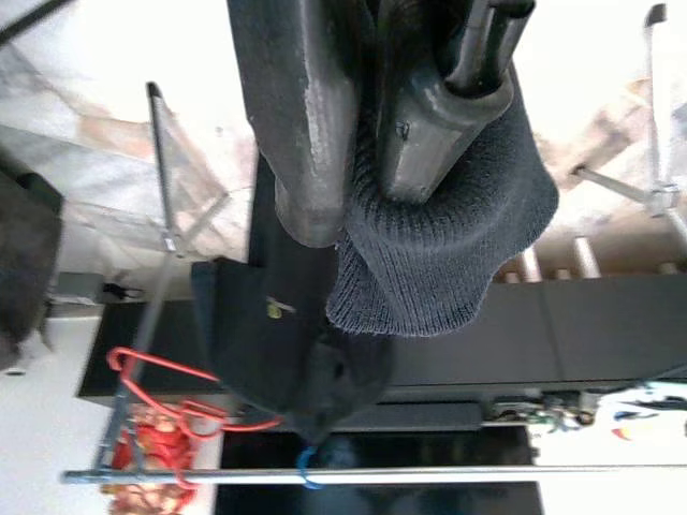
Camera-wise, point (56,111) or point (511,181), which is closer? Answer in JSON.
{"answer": "point (511,181)"}

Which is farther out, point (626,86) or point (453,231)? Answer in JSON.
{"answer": "point (626,86)"}

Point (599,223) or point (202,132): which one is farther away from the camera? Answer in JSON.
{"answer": "point (599,223)"}

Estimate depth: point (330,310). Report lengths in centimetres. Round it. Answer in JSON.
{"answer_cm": 12}

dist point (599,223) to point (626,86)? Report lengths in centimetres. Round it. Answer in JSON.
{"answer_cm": 58}

